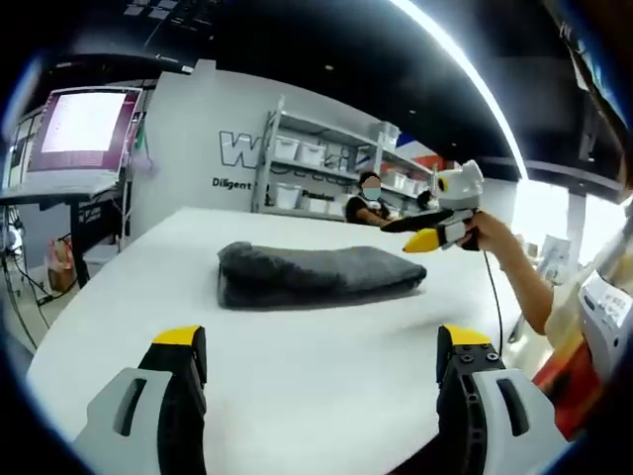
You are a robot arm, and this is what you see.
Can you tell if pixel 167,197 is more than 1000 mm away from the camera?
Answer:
Yes.
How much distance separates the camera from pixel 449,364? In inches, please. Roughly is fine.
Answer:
Approx. 3 in.
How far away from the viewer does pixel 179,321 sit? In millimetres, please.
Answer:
Approx. 166 mm.
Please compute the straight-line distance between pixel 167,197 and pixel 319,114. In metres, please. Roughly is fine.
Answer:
Approx. 2.48 m.
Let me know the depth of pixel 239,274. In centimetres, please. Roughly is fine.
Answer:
Approx. 23 cm.
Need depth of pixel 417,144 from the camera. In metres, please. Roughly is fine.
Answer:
Approx. 4.05 m.
